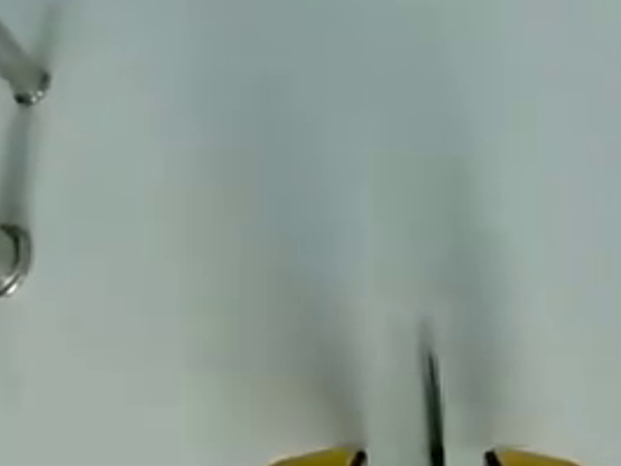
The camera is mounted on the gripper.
Prompt: Give me the range from the camera to the loose cotter pin located at (432, 420).
Response: Estimated at 131 millimetres.

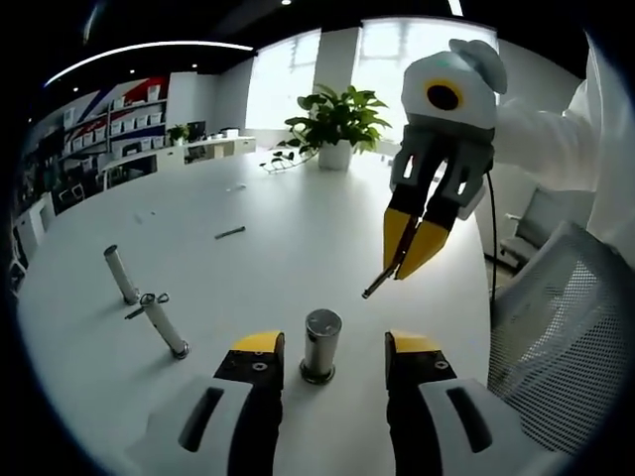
Prompt: Give me the range from the camera to the surface at (404, 212).
Response: Estimated at 148 millimetres.

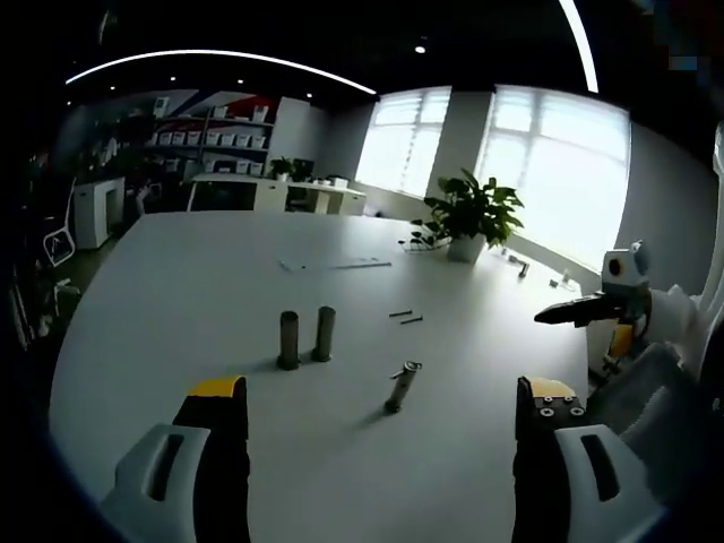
Prompt: Give me the range from the camera to the fitted pin located at (398, 385).
Response: Estimated at 209 millimetres.

